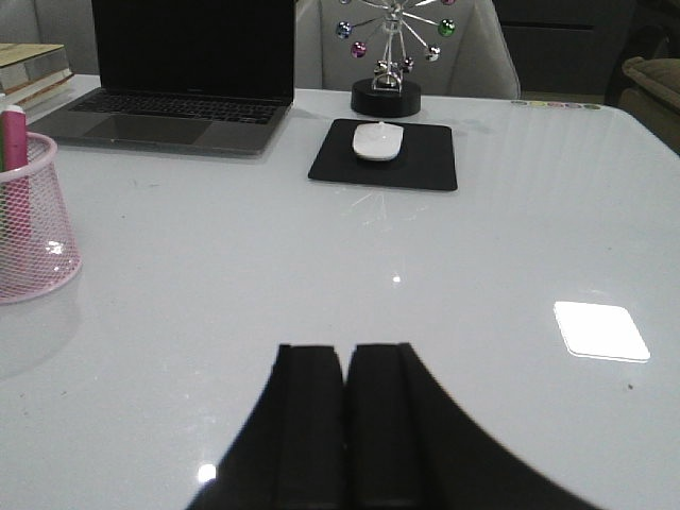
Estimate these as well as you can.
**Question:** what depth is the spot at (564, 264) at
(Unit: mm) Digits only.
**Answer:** 447

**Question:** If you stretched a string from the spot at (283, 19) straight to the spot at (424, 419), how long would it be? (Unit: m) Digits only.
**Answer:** 0.753

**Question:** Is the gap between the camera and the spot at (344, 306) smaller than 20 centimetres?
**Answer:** no

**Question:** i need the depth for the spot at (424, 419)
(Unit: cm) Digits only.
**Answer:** 8.6

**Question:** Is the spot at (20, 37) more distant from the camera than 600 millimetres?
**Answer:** yes

